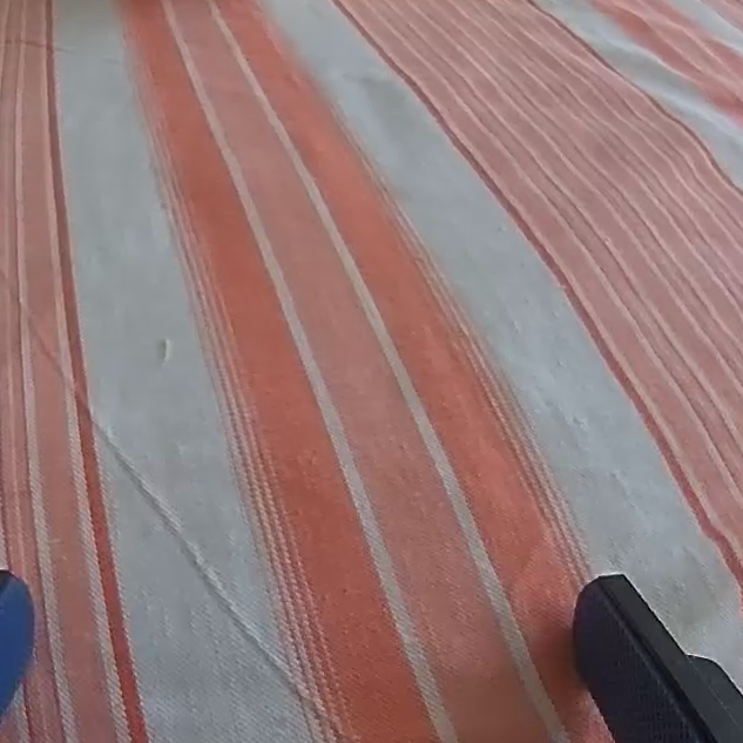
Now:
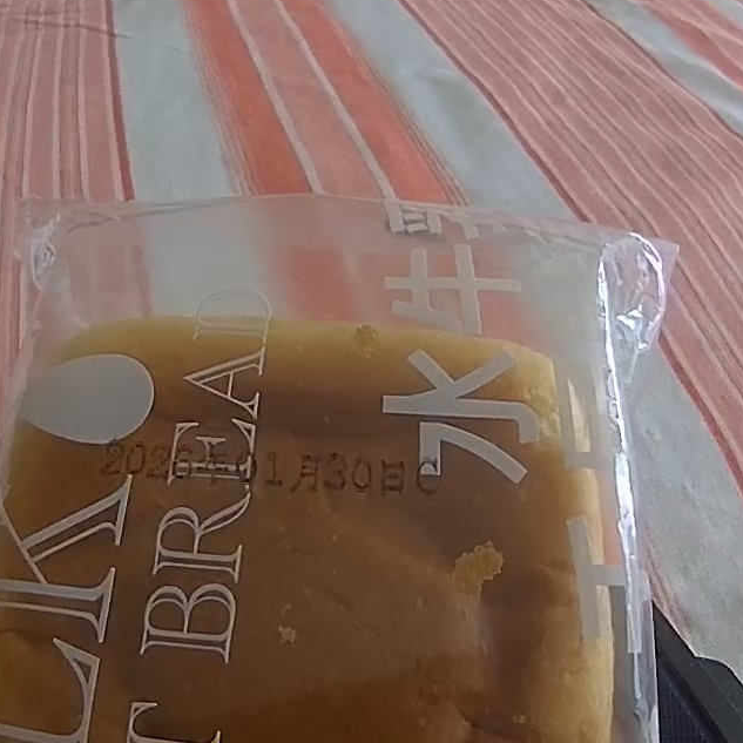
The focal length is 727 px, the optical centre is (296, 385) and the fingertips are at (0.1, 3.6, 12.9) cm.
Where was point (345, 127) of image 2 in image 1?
[274, 130]
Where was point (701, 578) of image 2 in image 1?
[632, 567]
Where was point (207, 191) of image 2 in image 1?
[135, 199]
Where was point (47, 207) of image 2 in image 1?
out of view
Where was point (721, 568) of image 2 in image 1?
[654, 557]
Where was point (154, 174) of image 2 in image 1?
[85, 184]
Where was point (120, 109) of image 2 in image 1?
[56, 122]
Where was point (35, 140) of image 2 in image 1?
out of view
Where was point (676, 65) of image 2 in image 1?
[615, 54]
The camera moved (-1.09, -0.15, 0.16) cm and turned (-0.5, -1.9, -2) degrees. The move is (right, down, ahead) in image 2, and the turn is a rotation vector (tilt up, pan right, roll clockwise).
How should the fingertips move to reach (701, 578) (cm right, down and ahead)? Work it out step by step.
Same point in image 1: (632, 567)
Lens distortion: too large to triangulate
Estimated depth ~ 11.6 cm
Right of the camera ~ 7.5 cm
Down from the camera ~ 3.6 cm
From the fingertips = (right, down, depth) - fingertips = (7.5, 3.6, 11.6) - (0.1, 3.6, 12.9) = (7.4, 0.0, -1.3) cm
Between the fingers? no
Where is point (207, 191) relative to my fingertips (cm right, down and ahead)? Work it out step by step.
Same point in image 1: (135, 199)
Lens distortion: small
Corrected for the turn = (135, 199) rotated by (0.5, 1.9, 2) degrees = (166, 188)
Parallax in x = 166 - 207 = -41 px
Pixels from centre = 166 - 296 = -130 px
Depth = (focal length * move right - pixels from centre * move ahead) / parallax = (727 * (-1.09) - (-130) * 0.16) / (-41) = (-792.43 - (-20.8)) / (-41) = -771.63 / (-41) = 18.8 cm
Right of the camera ~ -2.4 cm
Down from the camera ~ -5.2 cm
From the fingertips = (right, down, depth) - fingertips = (-2.4, -5.2, 18.8) - (0.1, 3.6, 12.9) = (-2.5, -8.8, 5.9) cm
Between the fingers? no
